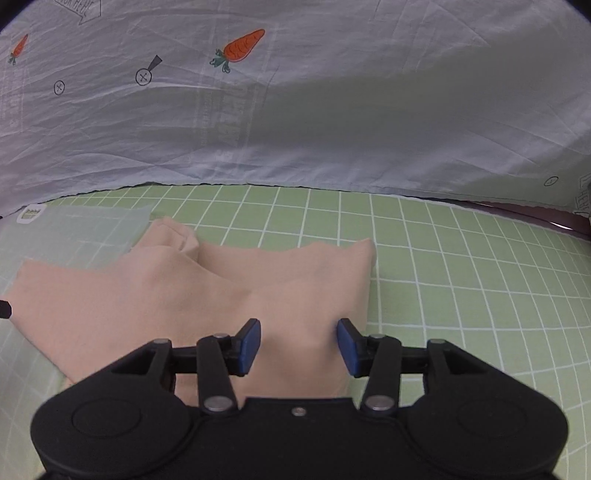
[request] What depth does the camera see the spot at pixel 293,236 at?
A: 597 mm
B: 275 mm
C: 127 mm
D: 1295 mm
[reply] B
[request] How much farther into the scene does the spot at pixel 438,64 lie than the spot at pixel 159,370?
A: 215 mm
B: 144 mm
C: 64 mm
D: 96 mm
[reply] B
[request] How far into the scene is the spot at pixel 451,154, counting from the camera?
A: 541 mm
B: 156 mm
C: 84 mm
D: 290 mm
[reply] D
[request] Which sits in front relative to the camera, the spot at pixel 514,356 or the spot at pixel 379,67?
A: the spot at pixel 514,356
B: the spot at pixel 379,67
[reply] A
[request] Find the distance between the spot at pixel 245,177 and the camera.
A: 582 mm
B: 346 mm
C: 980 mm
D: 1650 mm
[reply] B
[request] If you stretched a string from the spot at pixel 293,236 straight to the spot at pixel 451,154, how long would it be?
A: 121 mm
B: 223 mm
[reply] B
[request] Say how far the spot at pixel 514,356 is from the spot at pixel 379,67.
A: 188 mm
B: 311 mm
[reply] B
